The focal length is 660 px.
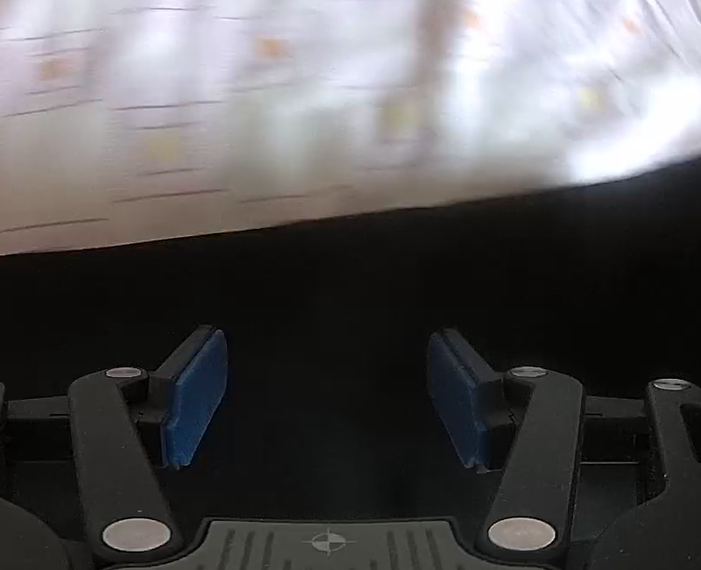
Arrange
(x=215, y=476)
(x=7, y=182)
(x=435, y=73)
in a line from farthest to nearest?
(x=435, y=73) > (x=7, y=182) > (x=215, y=476)

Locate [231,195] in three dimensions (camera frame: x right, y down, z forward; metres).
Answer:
(-0.040, -0.030, 0.218)

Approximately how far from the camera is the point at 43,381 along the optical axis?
180 mm

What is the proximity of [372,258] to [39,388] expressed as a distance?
0.368ft

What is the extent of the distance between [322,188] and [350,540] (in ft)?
0.555

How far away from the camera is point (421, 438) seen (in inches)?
7.64

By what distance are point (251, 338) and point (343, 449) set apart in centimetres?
4.3

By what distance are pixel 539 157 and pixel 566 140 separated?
1.6 cm

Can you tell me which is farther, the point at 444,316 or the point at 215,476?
the point at 444,316

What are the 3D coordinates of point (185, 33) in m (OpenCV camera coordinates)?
(-0.065, -0.097, 0.234)

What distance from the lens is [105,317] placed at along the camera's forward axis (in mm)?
190

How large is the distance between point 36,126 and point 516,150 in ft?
0.593

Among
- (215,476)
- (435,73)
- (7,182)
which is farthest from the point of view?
(435,73)

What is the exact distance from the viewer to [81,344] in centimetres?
18.6

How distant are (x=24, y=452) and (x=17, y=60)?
0.613 ft

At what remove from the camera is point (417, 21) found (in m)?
0.253

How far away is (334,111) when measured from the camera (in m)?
0.233

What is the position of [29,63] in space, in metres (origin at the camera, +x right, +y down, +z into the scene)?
(-0.125, -0.083, 0.219)

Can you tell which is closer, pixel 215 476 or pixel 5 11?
pixel 215 476

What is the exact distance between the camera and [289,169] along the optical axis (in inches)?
8.80

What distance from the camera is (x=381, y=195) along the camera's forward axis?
0.225 m

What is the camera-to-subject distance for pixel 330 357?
19.7 cm

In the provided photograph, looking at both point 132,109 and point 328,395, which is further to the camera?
point 132,109
